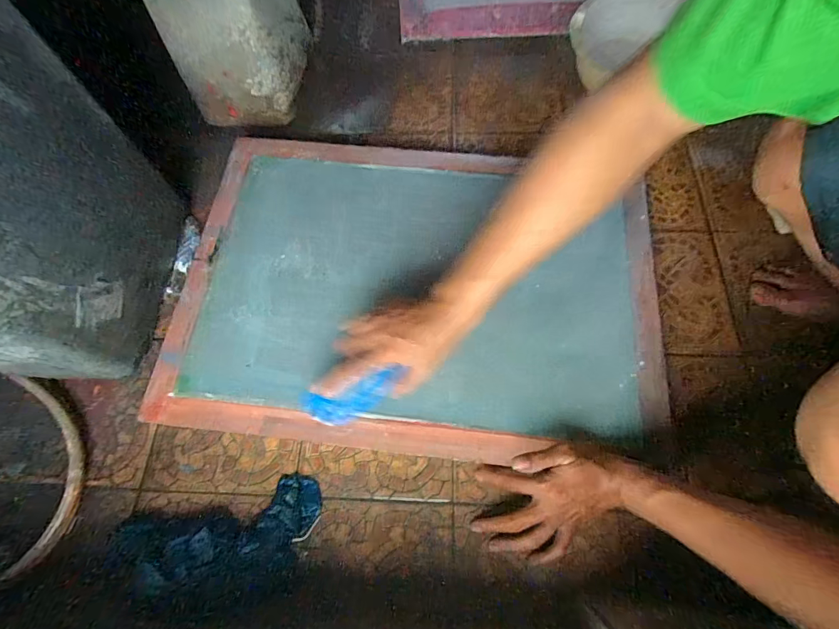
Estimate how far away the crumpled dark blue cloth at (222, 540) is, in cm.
43.5
